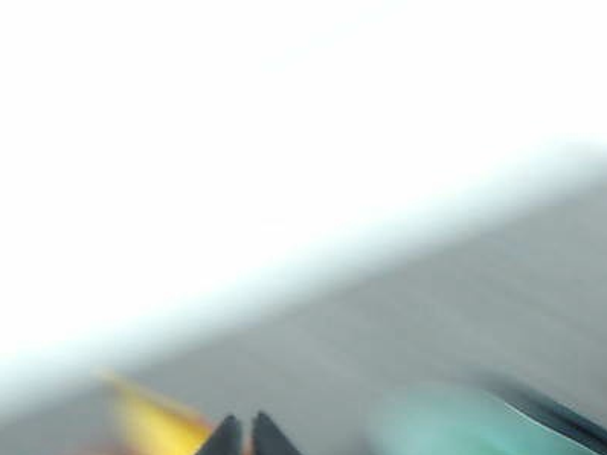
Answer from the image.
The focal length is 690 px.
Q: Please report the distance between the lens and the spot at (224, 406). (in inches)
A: Close to 26.5 in.
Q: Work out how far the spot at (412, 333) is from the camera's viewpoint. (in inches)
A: About 29.9 in.
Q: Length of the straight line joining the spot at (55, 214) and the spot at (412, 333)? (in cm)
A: Just about 40.7 cm.
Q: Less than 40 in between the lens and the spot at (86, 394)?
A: yes
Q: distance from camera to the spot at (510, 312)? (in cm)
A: 78.0 cm from the camera.
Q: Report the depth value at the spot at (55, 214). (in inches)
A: Looks like 28.7 in.
